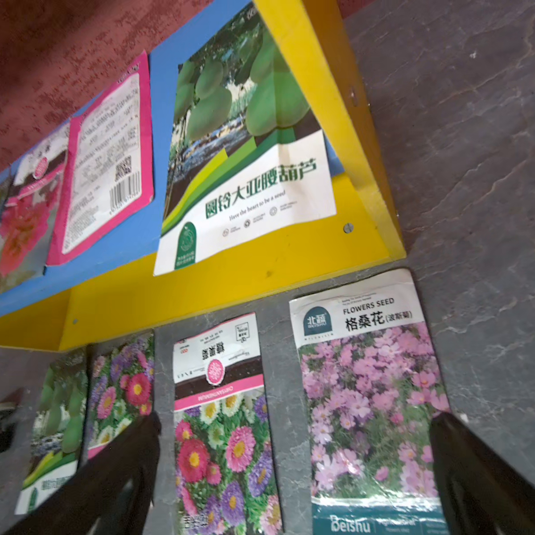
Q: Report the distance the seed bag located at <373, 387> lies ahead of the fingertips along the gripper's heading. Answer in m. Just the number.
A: 0.106
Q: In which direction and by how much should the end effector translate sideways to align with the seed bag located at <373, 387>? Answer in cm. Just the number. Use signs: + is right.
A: 6.4
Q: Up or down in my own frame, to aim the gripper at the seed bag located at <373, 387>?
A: down
